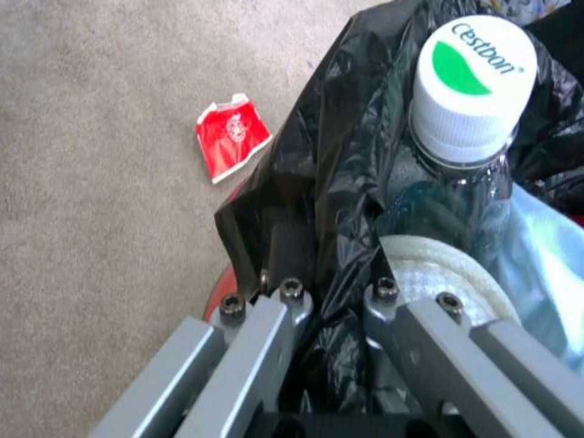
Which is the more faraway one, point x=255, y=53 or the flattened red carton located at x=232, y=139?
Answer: The more distant is point x=255, y=53.
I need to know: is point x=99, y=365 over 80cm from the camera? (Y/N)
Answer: N
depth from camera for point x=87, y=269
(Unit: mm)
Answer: Around 400mm.
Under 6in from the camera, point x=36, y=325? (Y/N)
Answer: N
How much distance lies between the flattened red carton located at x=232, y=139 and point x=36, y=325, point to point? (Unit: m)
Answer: Roughly 0.348m.
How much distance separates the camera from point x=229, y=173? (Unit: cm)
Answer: Roughly 54.4cm.
